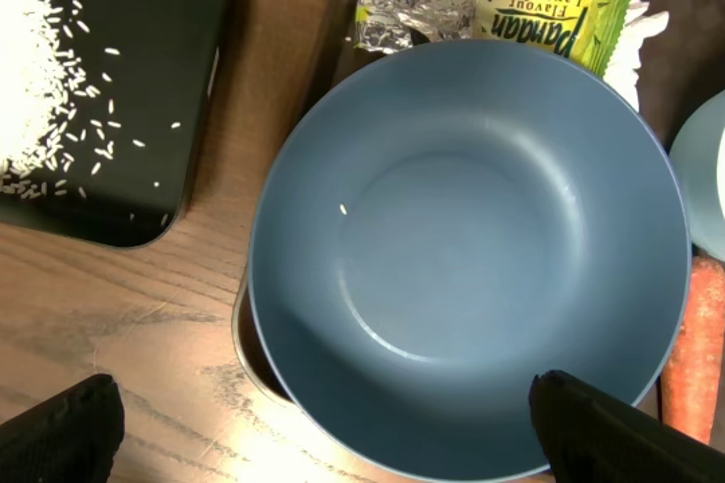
Which side, left or right, should the arm veer to deliberately nudge the carrot? right
Going by the picture, should the carrot be shifted left or right to make it more off-centre? right
